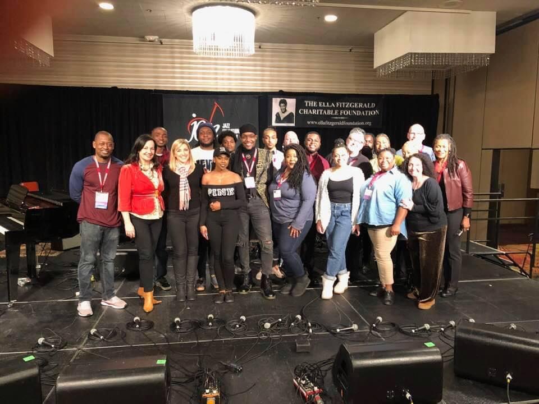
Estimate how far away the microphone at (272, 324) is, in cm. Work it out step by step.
Edges: (263, 326), (282, 320)
Physical size across the view ≈ 15.6 cm
Size in the image = √((282 − 263)² + (326 − 320)²) = 20 px
Focal length ≈ 390 px
Distance from the camera = focal length × physical size ÷ size in the image = 390 × 15.6 ÷ 20 = 304.2 cm
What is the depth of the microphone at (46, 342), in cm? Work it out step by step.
Edges: (36, 341), (54, 345)
Physical size across the view ≈ 12.8 cm
Size in the image = √((54 − 36)² + (345 − 341)²) = 18 px
Distance from the camera = focal length × physical size ÷ size in the image = 390 × 12.8 ÷ 18 = 277.3 cm
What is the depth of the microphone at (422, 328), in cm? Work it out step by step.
Edges: (411, 331), (430, 326)
Physical size across the view ≈ 14.6 cm
Size in the image = √((430 − 411)² + (331 − 326)²) = 20 px
Distance from the camera = focal length × physical size ÷ size in the image = 390 × 14.6 ÷ 20 = 284.7 cm
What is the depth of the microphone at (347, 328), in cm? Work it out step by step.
Edges: (336, 332), (357, 324)
Physical size across the view ≈ 16.6 cm
Size in the image = √((357 − 336)² + (332 − 324)²) = 22 px
Distance from the camera = focal length × physical size ÷ size in the image = 390 × 16.6 ÷ 22 = 294.3 cm
